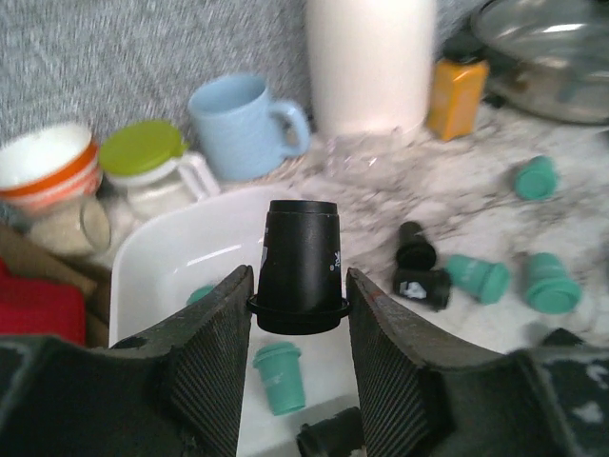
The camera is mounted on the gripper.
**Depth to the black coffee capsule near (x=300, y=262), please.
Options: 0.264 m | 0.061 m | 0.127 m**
0.127 m

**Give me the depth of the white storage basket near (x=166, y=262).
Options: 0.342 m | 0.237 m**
0.342 m

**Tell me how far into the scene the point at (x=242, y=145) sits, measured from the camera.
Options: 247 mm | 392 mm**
392 mm

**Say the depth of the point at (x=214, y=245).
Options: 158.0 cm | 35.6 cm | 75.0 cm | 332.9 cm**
35.6 cm

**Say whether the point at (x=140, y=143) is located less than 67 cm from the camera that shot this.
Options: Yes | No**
Yes

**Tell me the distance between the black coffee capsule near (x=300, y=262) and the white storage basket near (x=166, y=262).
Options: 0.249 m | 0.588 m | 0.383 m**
0.249 m

